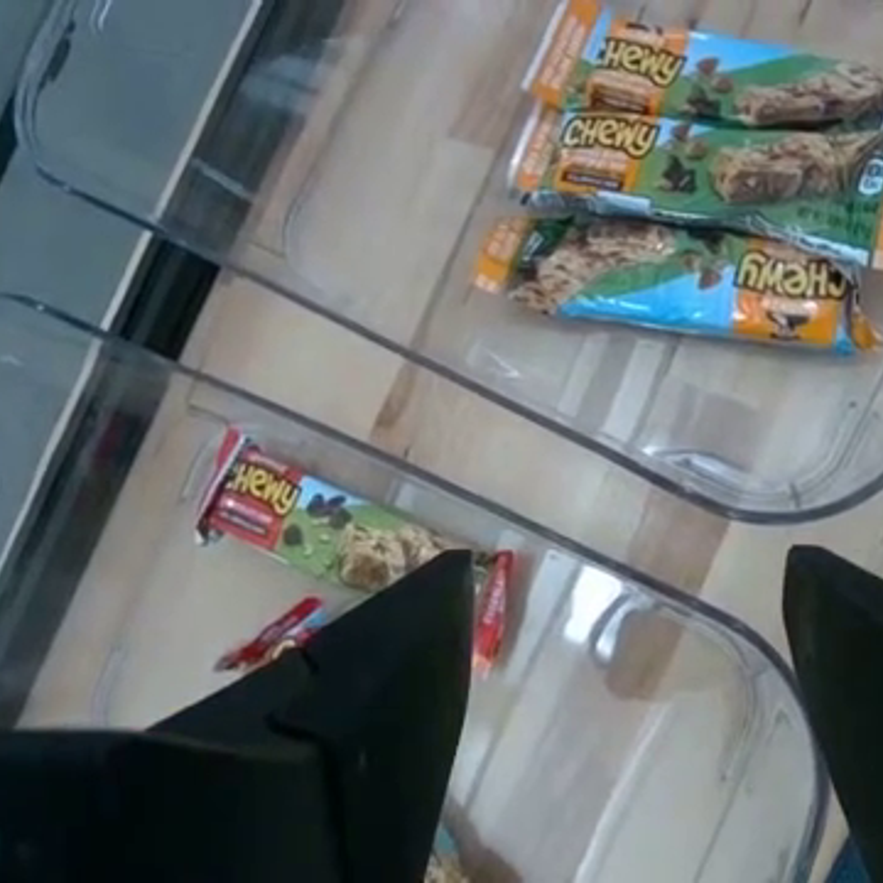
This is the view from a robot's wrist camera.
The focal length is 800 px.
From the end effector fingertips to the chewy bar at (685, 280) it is 16.1 centimetres.
